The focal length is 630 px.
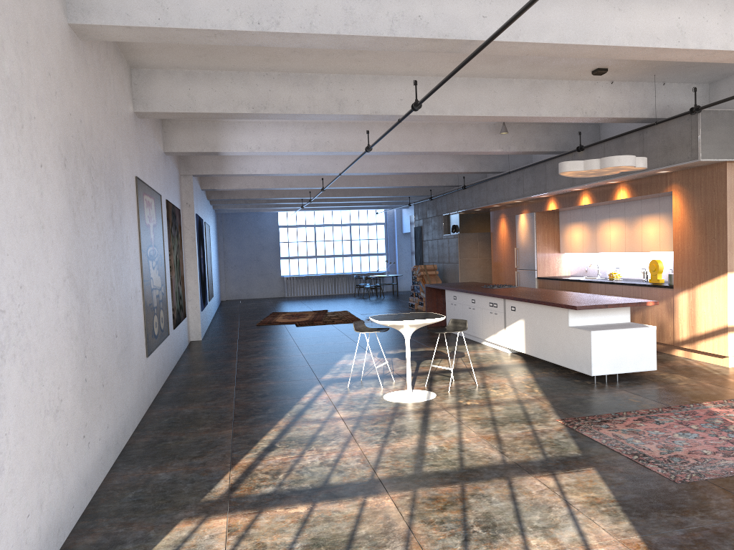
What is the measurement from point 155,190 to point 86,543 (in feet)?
19.5

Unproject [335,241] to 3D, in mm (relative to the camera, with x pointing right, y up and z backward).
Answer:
(-2523, 2020, -27152)

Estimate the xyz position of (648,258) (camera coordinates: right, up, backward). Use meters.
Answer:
(4.48, 0.54, -11.17)

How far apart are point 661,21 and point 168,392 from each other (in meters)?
7.02

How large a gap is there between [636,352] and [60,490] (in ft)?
21.1

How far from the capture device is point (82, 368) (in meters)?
4.54

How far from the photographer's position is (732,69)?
27.9ft

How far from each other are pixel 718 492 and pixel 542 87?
5974 millimetres

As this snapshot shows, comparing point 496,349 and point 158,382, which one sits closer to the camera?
point 158,382

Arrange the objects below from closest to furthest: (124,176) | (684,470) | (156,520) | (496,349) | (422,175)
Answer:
(156,520)
(684,470)
(124,176)
(496,349)
(422,175)

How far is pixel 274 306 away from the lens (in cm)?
2161

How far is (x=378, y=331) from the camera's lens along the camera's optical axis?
7988 millimetres

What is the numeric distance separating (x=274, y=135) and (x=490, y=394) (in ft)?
19.4

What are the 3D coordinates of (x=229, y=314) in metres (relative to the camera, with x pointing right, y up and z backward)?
(-5.07, -0.77, -19.51)

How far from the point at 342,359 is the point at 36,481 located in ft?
22.6

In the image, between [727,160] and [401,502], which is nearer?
[401,502]

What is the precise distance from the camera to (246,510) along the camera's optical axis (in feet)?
14.1

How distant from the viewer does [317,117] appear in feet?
26.8

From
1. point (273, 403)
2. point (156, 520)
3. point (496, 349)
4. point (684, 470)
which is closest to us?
point (156, 520)

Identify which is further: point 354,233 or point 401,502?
point 354,233

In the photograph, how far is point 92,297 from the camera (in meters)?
4.97

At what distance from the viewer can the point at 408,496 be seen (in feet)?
14.5

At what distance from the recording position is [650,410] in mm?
6397
